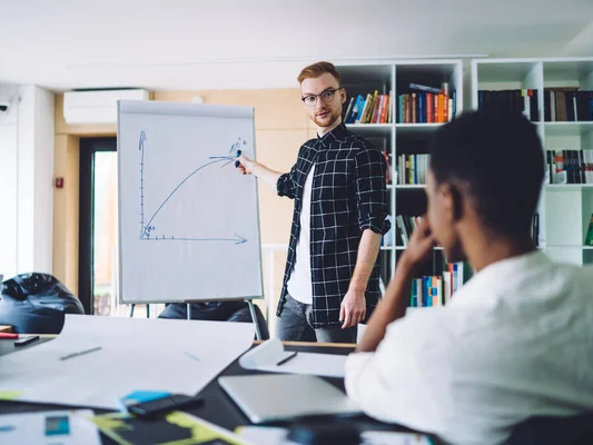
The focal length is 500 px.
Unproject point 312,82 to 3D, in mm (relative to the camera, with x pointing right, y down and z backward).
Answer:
(56, -499, -1792)

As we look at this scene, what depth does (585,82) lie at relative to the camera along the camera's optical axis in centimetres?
386

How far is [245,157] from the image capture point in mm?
2035

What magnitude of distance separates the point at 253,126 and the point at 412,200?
196cm

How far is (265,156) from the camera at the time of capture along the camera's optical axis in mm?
4694

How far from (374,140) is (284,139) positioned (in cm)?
106

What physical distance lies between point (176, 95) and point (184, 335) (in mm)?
3910

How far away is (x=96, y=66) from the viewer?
4.08 metres

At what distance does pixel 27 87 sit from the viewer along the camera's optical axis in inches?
180

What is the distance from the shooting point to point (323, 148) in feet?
5.96

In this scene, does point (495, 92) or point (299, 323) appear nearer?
point (299, 323)

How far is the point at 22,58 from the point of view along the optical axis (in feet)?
12.8

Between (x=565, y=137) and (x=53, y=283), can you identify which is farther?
(x=565, y=137)

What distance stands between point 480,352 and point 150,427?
49 centimetres

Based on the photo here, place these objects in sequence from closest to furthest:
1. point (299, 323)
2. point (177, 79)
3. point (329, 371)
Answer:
point (329, 371), point (299, 323), point (177, 79)

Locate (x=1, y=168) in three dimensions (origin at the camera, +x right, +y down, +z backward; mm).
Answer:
(-2667, -488, -4560)

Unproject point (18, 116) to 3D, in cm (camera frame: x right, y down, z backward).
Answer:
(-252, -96, -457)

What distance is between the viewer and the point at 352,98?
3608mm

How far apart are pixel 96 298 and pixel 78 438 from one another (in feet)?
15.6

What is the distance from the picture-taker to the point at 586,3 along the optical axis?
116 inches

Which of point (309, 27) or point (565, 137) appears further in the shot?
point (565, 137)

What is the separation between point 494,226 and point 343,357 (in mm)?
561

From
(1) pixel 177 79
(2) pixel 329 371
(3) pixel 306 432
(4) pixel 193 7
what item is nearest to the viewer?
(3) pixel 306 432
